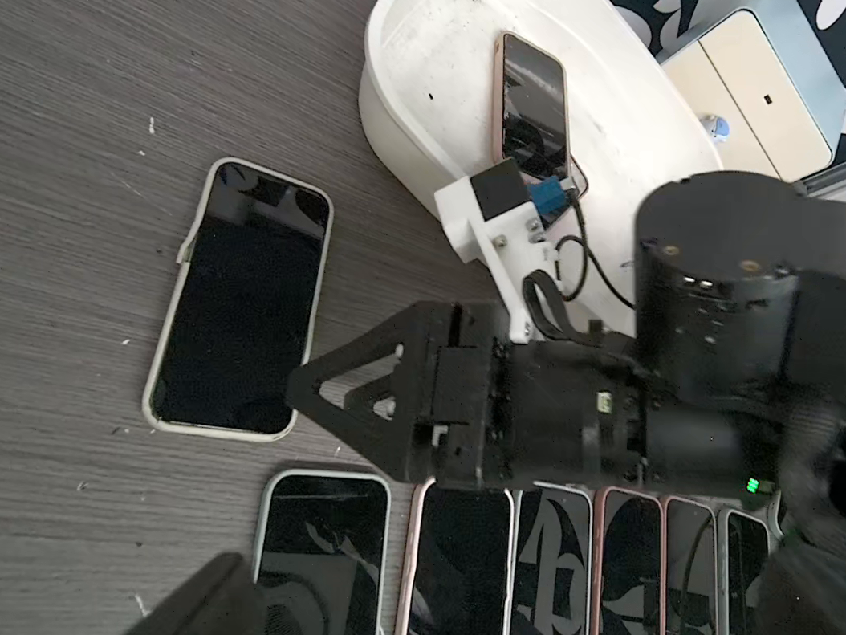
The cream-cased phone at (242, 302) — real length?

I'd guess 16 centimetres.

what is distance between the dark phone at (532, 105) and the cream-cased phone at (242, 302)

That's roughly 30 centimetres.

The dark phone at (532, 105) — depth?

Close to 49 centimetres.

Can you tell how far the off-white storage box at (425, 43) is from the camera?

It's about 46 centimetres away.

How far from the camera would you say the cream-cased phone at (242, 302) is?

Roughly 32 centimetres from the viewpoint.

